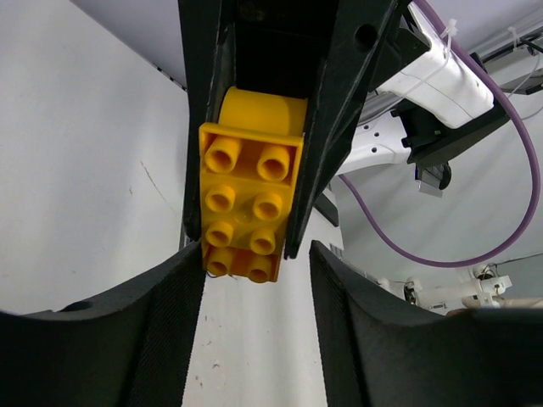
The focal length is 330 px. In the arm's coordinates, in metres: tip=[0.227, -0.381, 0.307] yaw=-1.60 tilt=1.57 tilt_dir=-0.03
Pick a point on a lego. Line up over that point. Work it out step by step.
Lego: at (249, 150)
Where the gripper would land: (12, 352)
Error right in the picture ≈ -0.040 m, after correcting for the viewing angle (in raw pixels, the point is right of the landing spot)
Error up in the picture ≈ 0.005 m
Picture right, in the arm's axes = (cos(yaw), sin(yaw)) = (cos(-1.60), sin(-1.60)) = (-0.029, -1.000)
Picture up, in the arm's axes = (-sin(yaw), cos(yaw)) = (1.000, -0.029)
Move = error right * picture right + error up * picture up = -0.040 * (-0.029, -1.000) + 0.005 * (1.000, -0.029) = (0.006, 0.040) m
New position = tip + move = (0.227, -0.381) + (0.006, 0.040) = (0.233, -0.341) m
Length of the move = sqrt(0.006^2 + 0.040^2) = 0.040 m
Already lined up (within 0.02 m)? 0.040 >= 0.02, so no
